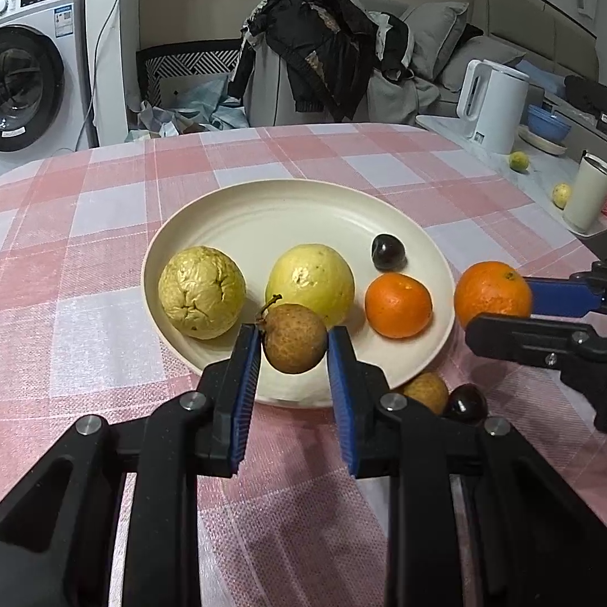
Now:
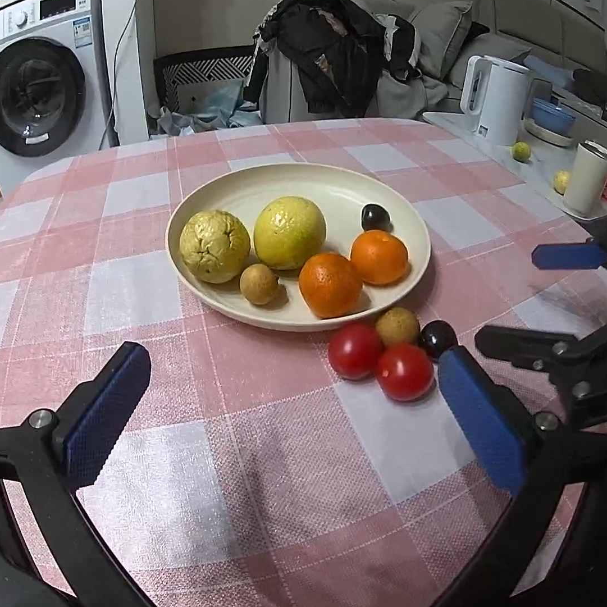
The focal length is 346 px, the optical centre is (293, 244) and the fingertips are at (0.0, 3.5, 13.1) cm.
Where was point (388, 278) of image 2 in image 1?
[409, 332]
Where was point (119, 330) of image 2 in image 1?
[90, 393]
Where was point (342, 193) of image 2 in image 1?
[349, 217]
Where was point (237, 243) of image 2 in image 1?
[231, 294]
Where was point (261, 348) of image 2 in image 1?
[263, 428]
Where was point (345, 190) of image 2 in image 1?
[352, 213]
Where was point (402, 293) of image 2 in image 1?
[431, 356]
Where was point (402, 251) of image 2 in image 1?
[426, 300]
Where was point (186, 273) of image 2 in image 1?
[167, 327]
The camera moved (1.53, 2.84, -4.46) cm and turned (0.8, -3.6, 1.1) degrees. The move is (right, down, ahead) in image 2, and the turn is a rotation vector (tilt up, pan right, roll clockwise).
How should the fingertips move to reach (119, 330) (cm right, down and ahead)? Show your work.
Match in image 1: (90, 393)
Lens distortion: too large to triangulate
Depth ≈ 20.2 cm
Right of the camera ≈ -11.4 cm
Down from the camera ≈ 5.7 cm
From the fingertips = (right, down, depth) − fingertips = (-11.4, 5.7, 20.2) − (0.0, 3.5, 13.1) = (-11.4, 2.2, 7.1) cm
Between the fingers? no
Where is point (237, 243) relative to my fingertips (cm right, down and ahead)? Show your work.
Match in image 1: (231, 294)
Lens distortion: small
With the camera's turn undone = (231, 294) rotated by (-0.8, 3.6, -1.1) degrees = (254, 299)
Shift in y = 299 − 243 = 56 px
Pixels from centre = 299 − 244 = 55 px
Depth = (focal length × move down − pixels from centre × move ahead) / shift = (346 × 2.84 − 55 × (-4.46)) / 56 = (982.64 − (-245.3)) / 56 = 1227.94 / 56 = 21.9 cm
Right of the camera = (x − centre x) × depth / focal length = (237 − 293) × 21.9 / 346 = -3.5 cm
Down from the camera = (y − centre y) × depth / focal length = (243 − 244) × 21.9 / 346 = -0.1 cm
From the fingertips = (right, down, depth) − fingertips = (-3.5, -0.1, 21.9) − (0.0, 3.5, 13.1) = (-3.5, -3.6, 8.8) cm
Between the fingers? no
